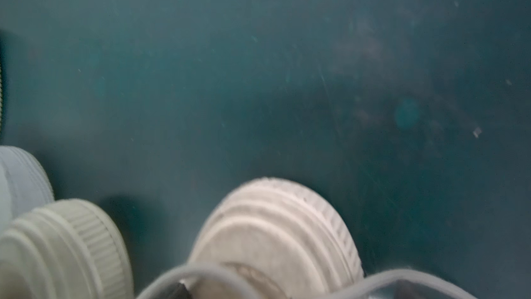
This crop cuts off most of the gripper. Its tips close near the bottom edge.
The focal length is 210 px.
the shoe at pixel (61, 284) distance along gripper axis = 2.8 cm
the shoe at pixel (61, 284) left-right relation to gripper = left
